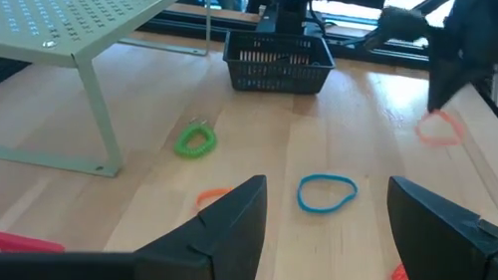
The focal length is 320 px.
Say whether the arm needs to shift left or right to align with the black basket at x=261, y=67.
left
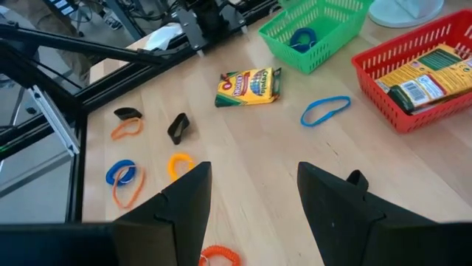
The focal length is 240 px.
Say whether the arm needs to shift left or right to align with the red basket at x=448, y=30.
right
